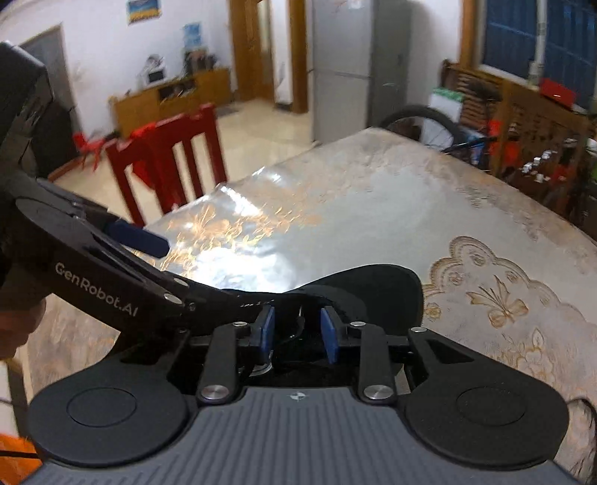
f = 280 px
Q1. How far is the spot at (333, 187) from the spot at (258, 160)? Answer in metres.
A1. 1.92 meters.

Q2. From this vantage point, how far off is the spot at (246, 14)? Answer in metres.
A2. 2.83 meters.

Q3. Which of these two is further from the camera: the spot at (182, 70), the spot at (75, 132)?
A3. The spot at (182, 70).

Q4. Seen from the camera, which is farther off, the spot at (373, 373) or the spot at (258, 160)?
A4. The spot at (258, 160).

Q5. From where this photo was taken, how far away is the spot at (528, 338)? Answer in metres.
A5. 0.20 meters.

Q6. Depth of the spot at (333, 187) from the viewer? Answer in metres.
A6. 0.41 meters.

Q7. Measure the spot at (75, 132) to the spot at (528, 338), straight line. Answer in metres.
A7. 4.32 meters.

